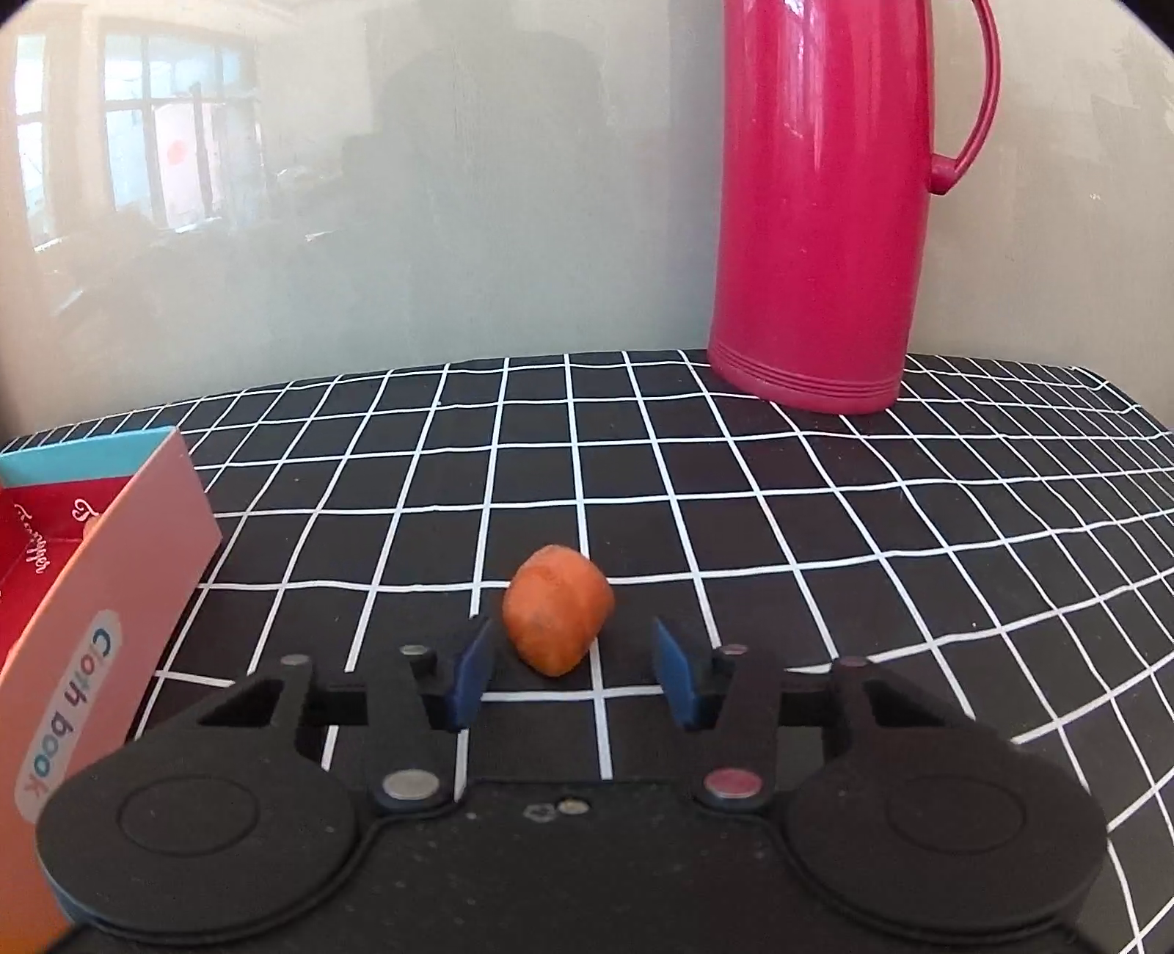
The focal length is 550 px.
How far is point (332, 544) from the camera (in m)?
0.205
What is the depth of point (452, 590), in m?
0.185
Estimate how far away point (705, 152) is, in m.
0.308
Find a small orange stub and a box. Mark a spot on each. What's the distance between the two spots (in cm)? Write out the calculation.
Small orange stub: at (560, 601), depth ≈ 14.7 cm
Box: at (108, 528), depth ≈ 12.7 cm
Difference across the image ≈ 14.7 cm
Depth difference = 14.7 - 12.7 = 2.0 cm
Straight-line distance = √(difference across the image² + depth difference²) = √(14.7² + 2.0²) = 14.8 cm
